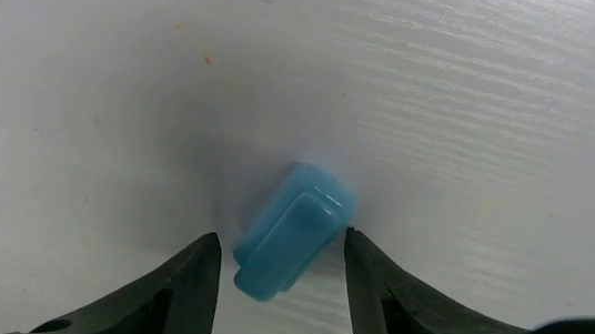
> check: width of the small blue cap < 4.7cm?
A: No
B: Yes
B
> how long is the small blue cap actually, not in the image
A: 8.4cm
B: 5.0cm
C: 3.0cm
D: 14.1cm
B
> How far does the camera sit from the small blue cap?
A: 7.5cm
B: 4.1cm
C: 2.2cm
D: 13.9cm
D
